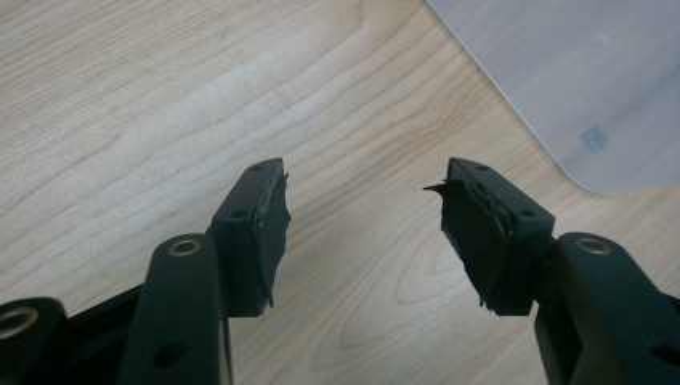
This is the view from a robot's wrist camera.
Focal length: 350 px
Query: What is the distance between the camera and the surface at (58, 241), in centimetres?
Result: 14.0cm
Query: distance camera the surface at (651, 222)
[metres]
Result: 0.176m
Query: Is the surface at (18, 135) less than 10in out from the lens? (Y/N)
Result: Y
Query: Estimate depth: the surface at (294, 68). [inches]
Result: 6.6in
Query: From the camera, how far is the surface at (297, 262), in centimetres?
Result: 15.0cm
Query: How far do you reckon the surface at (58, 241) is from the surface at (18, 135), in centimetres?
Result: 5.0cm
